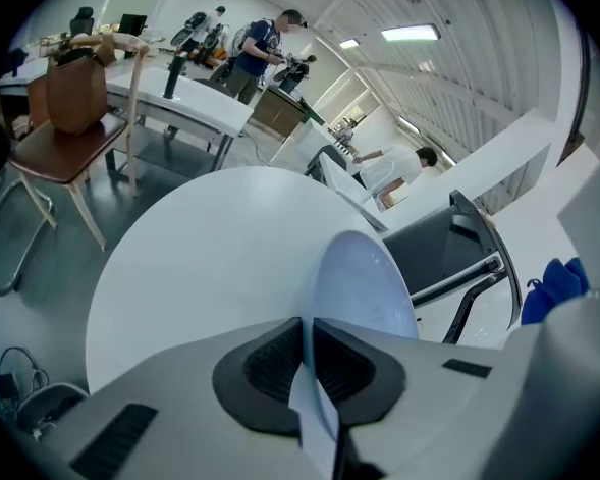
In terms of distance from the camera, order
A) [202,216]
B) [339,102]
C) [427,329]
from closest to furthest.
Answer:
[202,216], [427,329], [339,102]

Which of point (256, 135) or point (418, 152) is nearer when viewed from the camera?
point (418, 152)

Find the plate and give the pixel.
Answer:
(365, 288)

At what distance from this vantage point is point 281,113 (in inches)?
82.42

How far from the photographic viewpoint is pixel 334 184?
847mm

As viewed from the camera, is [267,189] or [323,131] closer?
[267,189]

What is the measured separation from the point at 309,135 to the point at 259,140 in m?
1.027

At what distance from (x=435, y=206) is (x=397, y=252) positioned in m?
0.627

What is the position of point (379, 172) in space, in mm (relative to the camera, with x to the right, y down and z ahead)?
(903, -772, 1560)

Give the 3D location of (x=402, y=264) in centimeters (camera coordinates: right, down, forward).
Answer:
(50.5, 11.9, 66.7)

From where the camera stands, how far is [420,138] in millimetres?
3507

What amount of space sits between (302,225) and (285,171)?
0.092 metres

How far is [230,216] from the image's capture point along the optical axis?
137 millimetres

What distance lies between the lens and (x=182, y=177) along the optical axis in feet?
2.154

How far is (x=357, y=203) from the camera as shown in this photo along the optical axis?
93.9 cm

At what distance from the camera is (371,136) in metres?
4.493

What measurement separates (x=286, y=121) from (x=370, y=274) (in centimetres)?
289.3

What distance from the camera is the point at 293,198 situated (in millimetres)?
210
